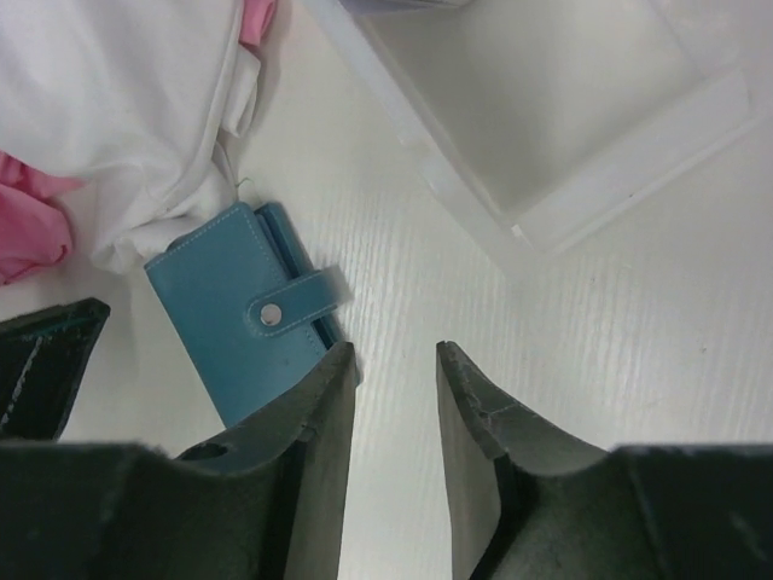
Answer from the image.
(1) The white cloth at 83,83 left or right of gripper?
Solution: left
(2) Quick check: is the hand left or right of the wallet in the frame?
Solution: right
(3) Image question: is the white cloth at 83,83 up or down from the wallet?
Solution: up
